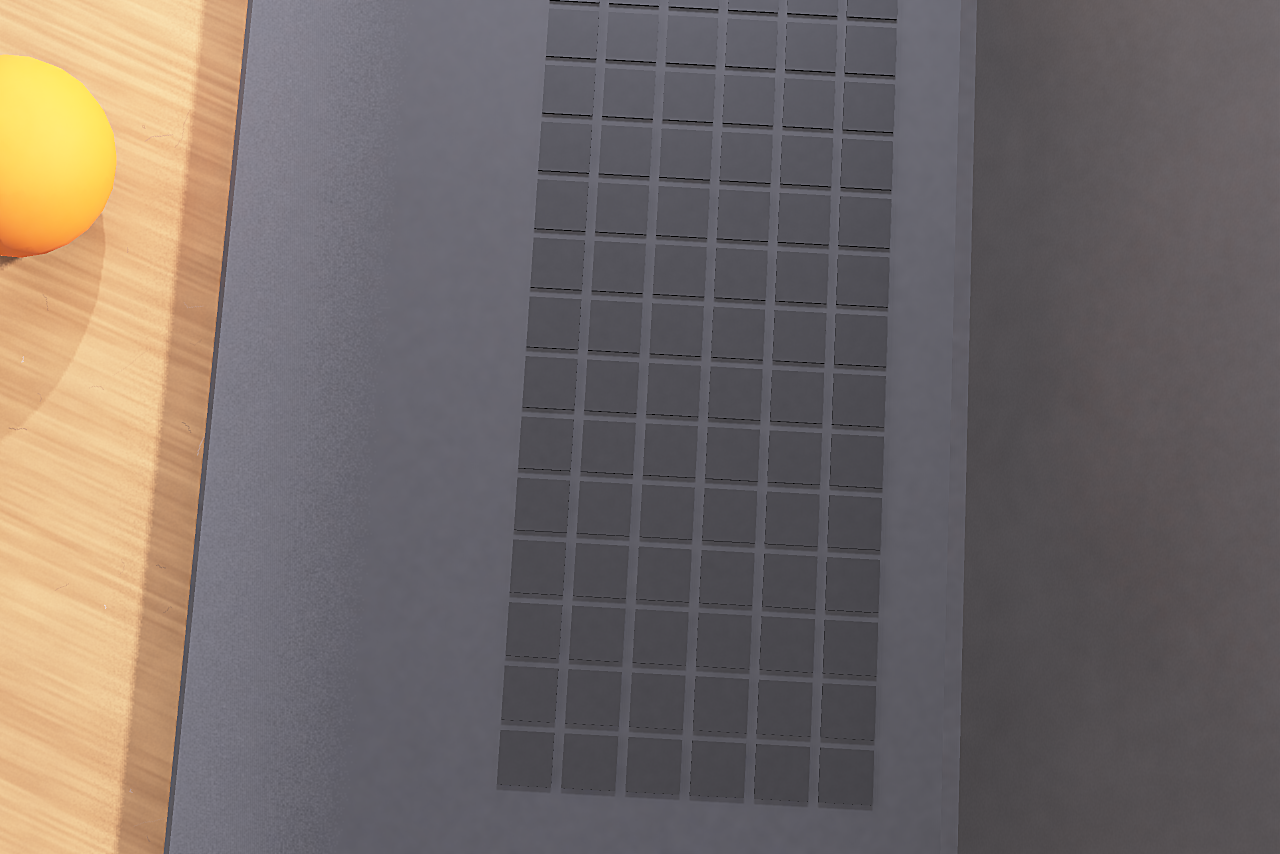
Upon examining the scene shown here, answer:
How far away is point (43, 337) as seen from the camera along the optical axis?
0.634m

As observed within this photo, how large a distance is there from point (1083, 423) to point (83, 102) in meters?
0.309

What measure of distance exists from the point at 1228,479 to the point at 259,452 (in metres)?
0.285

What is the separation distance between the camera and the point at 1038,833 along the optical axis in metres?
0.554

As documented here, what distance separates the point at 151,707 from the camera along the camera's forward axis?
0.612 m

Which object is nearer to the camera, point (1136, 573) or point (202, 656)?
point (1136, 573)

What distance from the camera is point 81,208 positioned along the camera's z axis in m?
0.607

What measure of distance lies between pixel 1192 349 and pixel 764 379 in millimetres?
144

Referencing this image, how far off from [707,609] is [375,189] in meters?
0.167

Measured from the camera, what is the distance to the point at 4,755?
60.9cm

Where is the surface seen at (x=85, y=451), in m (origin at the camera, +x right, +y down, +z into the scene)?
(-0.172, 0.008, 0.627)

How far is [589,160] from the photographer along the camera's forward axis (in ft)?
2.082

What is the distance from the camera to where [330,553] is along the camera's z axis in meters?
0.610

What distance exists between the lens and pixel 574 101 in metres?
0.638

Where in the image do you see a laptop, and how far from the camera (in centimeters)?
(742,432), 61.8 centimeters

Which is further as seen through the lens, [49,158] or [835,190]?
[835,190]

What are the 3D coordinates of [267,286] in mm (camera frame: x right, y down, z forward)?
(-115, -44, 626)

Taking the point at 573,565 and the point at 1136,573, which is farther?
the point at 573,565
